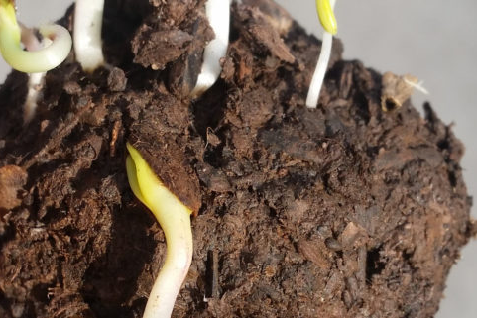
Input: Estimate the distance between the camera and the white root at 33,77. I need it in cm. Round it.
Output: About 12 centimetres
